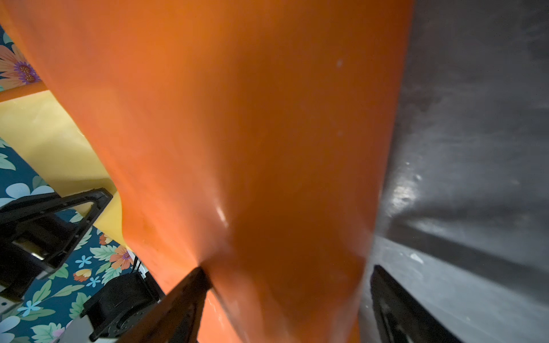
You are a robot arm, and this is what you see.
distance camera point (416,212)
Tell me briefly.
I'd say 8.8 centimeters.
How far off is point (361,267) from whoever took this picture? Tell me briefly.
Close to 9.7 centimeters.
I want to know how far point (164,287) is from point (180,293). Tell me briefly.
Roughly 8.9 centimeters.
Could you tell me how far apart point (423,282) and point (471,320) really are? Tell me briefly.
~2.3 centimeters
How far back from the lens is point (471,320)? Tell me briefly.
Approximately 9.1 centimeters.
